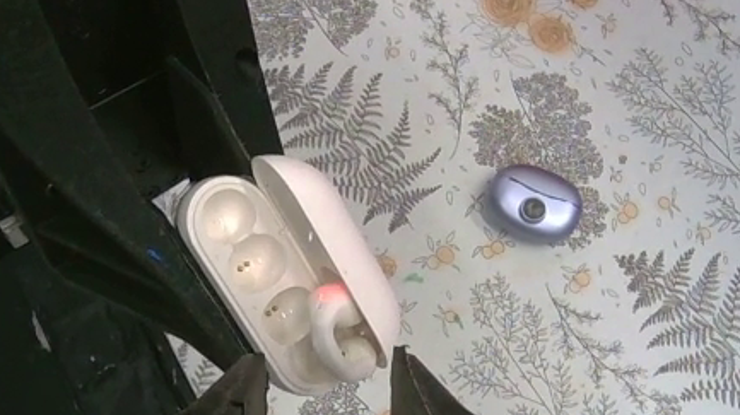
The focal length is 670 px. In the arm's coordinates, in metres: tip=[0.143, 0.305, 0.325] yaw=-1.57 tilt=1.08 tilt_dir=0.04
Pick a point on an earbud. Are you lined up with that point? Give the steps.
Earbud: at (351, 357)
Going straight down, the gripper lands at: (336, 375)
Gap right in the image ≈ 0.004 m
Gap up in the image ≈ 0.005 m
Image right, in the arm's axes = (cos(yaw), sin(yaw)) = (cos(-1.57), sin(-1.57)) = (0.001, -1.000)
Image up, in the arm's axes = (-sin(yaw), cos(yaw)) = (1.000, 0.001)
Move = gap right * image right + gap up * image up = 0.004 * (0.001, -1.000) + 0.005 * (1.000, 0.001) = (0.005, -0.004) m
New position = tip + move = (0.143, 0.305) + (0.005, -0.004) = (0.148, 0.301) m
Length of the move = sqrt(0.005^2 + (-0.004)^2) = 0.006 m
Lined up (within 0.02 m)? 0.006 < 0.02, so yes
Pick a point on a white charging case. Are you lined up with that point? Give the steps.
White charging case: at (270, 239)
Going straight down, the gripper lands at: (336, 375)
Gap right in the image ≈ -0.017 m
Gap up in the image ≈ 0.036 m
Image right, in the arm's axes = (cos(yaw), sin(yaw)) = (cos(-1.57), sin(-1.57)) = (0.001, -1.000)
Image up, in the arm's axes = (-sin(yaw), cos(yaw)) = (1.000, 0.001)
Move = gap right * image right + gap up * image up = -0.017 * (0.001, -1.000) + 0.036 * (1.000, 0.001) = (0.036, 0.017) m
New position = tip + move = (0.143, 0.305) + (0.036, 0.017) = (0.179, 0.322) m
Length of the move = sqrt(0.036^2 + 0.017^2) = 0.040 m
Lined up (within 0.02 m)? 0.040 >= 0.02, so no
